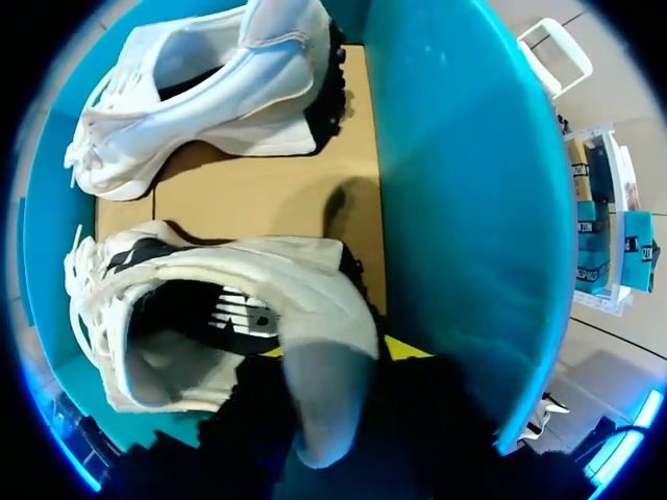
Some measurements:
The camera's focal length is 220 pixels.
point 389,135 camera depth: 5 inches
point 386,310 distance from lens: 7 inches
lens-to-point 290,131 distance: 5 inches
